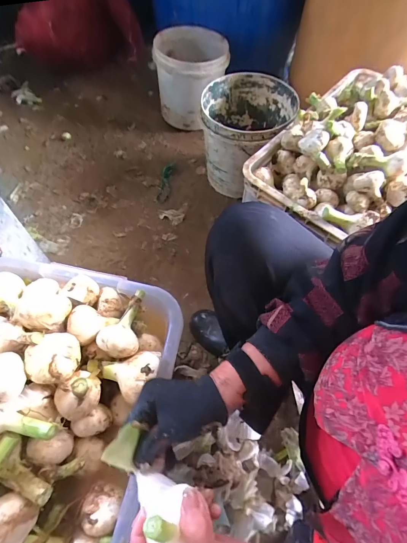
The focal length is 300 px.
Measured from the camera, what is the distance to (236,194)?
98.1cm

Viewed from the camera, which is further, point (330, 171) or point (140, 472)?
point (330, 171)

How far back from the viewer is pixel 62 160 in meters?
1.08

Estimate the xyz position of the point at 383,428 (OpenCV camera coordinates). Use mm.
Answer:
(132, 115, 222)

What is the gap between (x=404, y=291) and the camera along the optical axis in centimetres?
25.5

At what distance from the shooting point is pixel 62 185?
3.371 feet

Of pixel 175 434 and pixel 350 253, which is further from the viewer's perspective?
pixel 350 253

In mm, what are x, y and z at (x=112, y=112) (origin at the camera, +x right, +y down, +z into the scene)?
(-390, -680, 1293)

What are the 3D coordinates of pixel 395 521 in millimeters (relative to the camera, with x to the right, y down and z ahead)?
(130, 169, 205)

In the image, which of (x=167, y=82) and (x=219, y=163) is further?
(x=167, y=82)

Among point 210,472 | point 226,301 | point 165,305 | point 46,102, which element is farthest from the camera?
point 46,102

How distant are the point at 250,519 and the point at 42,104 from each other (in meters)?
1.54

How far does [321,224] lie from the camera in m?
0.57

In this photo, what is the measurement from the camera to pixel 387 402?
0.729 feet

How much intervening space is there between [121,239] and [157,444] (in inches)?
27.32

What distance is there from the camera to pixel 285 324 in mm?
327

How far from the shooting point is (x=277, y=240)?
36.6cm

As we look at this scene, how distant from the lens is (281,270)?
0.37m

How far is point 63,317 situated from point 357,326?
367 millimetres

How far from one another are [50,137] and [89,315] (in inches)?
39.59

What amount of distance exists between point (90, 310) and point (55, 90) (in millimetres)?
1242

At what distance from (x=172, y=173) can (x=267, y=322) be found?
0.82 m

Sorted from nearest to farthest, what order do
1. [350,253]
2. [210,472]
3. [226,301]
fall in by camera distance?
[350,253] < [226,301] < [210,472]
